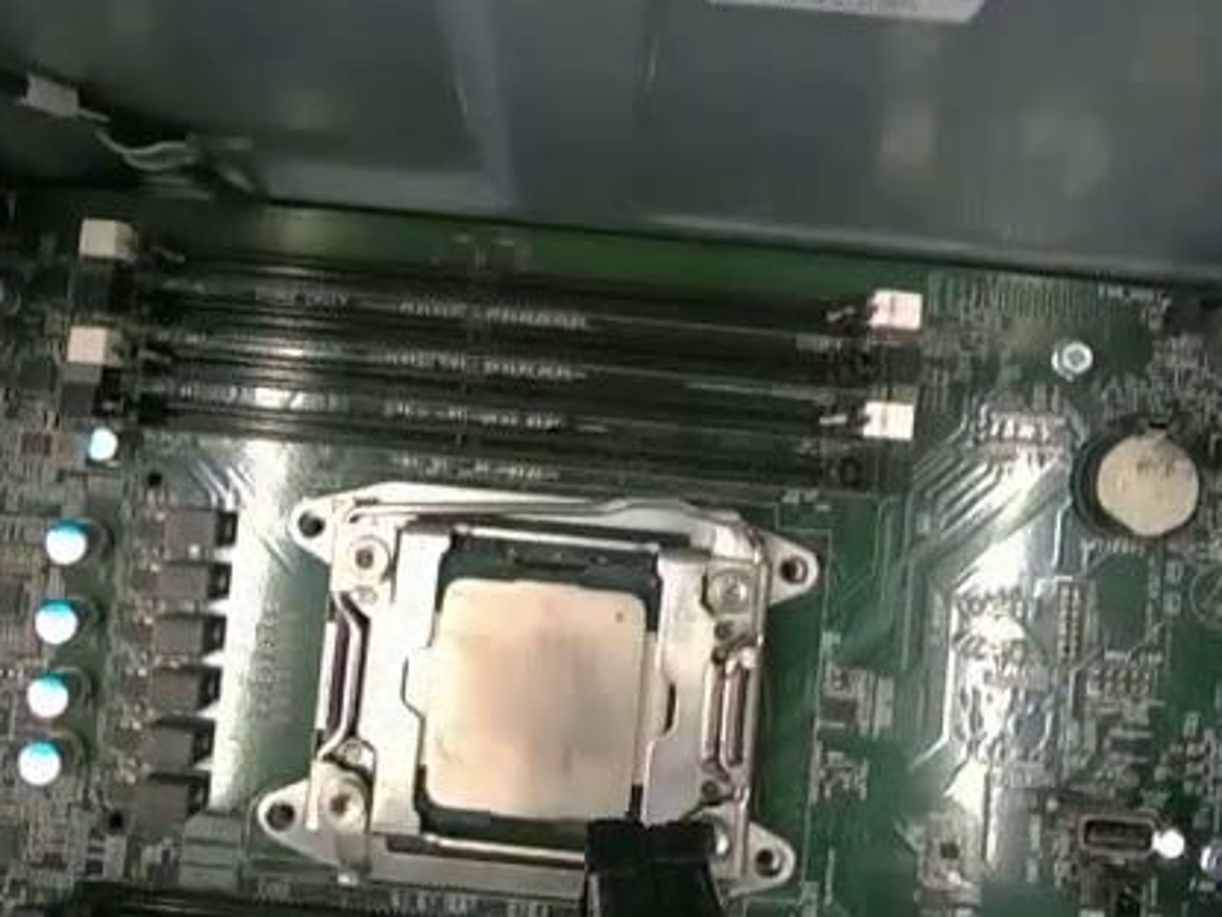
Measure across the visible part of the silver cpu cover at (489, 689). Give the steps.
Physical size ≈ 8.3 cm
Endpoints: (320, 676), (756, 710)
Apparent size = sqrt((756 - 320)^2 + (710 - 676)^2) = 437 px
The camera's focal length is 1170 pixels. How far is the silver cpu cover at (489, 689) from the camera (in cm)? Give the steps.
Distance = focal length * physical size / apparent size = 1170 * 8.3 / 437 = 22.2 cm
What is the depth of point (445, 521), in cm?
22.2
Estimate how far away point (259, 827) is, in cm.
22.3
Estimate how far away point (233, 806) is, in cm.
22.3
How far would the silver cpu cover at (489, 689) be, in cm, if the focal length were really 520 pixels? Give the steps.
Distance = focal length * physical size / apparent size = 520 * 8.3 / 437 = 9.9 cm
